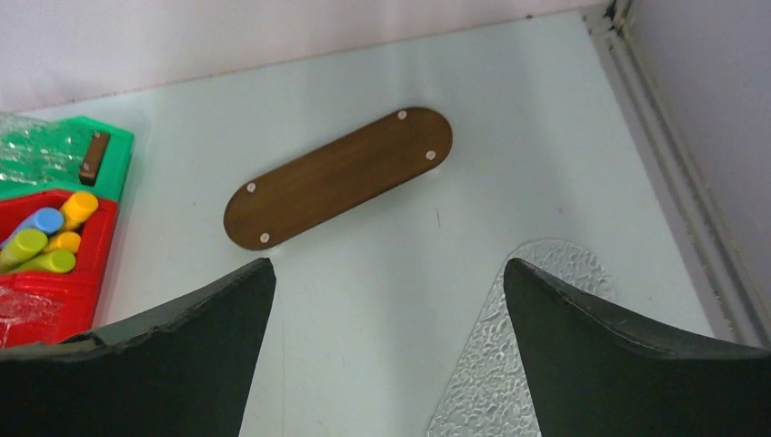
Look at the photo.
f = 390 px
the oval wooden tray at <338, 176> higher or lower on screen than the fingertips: higher
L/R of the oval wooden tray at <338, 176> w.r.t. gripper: left
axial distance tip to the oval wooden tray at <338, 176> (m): 0.267
